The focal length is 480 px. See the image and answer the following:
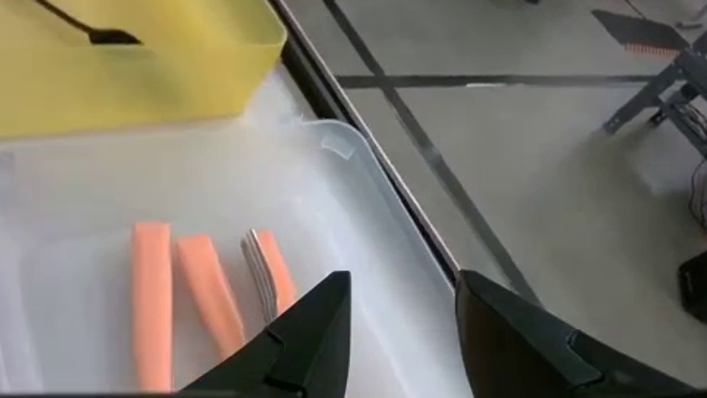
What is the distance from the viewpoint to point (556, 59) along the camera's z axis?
2.927m

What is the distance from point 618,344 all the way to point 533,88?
1439 mm

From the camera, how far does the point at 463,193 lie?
1816mm

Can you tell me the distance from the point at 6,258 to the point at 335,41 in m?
1.959

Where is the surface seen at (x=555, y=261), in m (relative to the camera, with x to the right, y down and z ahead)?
(0.778, 0.239, 1.799)

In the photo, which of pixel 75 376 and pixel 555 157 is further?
pixel 555 157

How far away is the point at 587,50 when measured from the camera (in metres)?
3.224

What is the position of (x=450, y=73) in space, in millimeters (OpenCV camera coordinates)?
(467, -601, 2304)

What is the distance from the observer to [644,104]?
2.580 meters

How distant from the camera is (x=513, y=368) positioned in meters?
0.077

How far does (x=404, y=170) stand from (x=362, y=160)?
148.1 cm

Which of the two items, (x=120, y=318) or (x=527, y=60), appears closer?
(x=120, y=318)

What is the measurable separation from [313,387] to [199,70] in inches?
10.78

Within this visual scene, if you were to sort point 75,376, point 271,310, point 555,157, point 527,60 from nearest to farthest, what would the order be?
point 75,376, point 271,310, point 555,157, point 527,60

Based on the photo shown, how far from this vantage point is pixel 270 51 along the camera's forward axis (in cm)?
31.3

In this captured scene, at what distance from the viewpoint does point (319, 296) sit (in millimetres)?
90

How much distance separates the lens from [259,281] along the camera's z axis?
261mm
